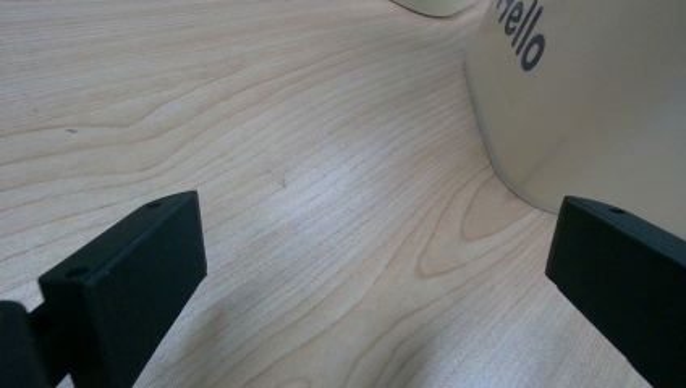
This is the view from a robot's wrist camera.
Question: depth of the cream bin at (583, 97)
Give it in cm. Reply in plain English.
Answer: About 14.1 centimetres from the camera.

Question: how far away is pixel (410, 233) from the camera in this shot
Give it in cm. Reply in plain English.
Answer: I'd say 13.9 centimetres.

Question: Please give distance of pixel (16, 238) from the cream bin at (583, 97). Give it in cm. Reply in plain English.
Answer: Roughly 20.5 centimetres in a straight line.

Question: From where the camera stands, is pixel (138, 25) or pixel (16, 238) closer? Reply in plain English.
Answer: Going with pixel (16, 238).

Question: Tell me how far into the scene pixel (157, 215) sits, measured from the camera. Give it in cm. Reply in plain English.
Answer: 7.0 centimetres, roughly.

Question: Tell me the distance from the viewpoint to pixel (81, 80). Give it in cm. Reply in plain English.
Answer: It's 14.9 centimetres away.

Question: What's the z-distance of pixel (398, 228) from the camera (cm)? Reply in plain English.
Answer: About 13.9 centimetres from the camera.

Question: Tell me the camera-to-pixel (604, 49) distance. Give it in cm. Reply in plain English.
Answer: Somewhere near 13.1 centimetres.

